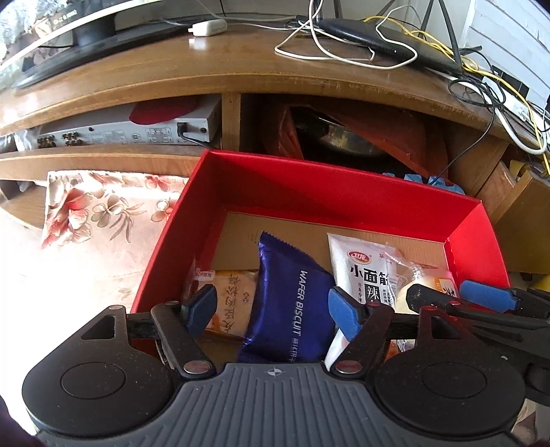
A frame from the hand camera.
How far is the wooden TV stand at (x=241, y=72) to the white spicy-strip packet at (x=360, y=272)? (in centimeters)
~19.8 cm
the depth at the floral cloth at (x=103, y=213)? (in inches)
~9.8 in
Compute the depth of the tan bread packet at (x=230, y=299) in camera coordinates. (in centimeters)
~18.1 cm
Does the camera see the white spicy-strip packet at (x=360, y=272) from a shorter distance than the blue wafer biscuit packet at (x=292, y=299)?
No
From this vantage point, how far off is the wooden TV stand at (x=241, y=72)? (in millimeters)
~188 mm
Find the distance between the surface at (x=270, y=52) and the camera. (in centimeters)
~23.5 cm
